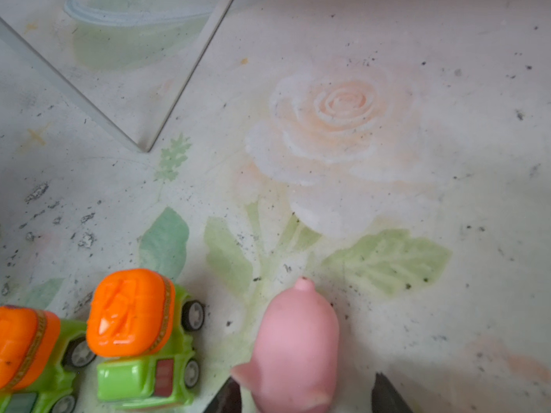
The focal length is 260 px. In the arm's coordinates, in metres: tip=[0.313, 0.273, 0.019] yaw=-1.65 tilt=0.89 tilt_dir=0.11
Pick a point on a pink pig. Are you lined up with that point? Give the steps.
Pink pig: pixel (288, 375)
Spot straight below the gripper: (303, 390)
Gap right in the picture ≈ -0.001 m
Gap up in the picture ≈ 0.005 m
Picture right, in the arm's axes = (cos(yaw), sin(yaw)) = (cos(-1.65), sin(-1.65)) = (-0.079, -0.997)
Picture up, in the arm's axes = (-sin(yaw), cos(yaw)) = (0.997, -0.079)
Move = gap right · picture right + gap up · picture up = -0.001 · (-0.079, -0.997) + 0.005 · (0.997, -0.079) = (0.005, 0.001) m
Target = tip + move = (0.313, 0.273) + (0.005, 0.001) = (0.318, 0.274) m
Length of the move = √(0.005² + 0.001²) = 0.005 m
Lined up (within 0.02 m)? 0.005 < 0.02, so yes
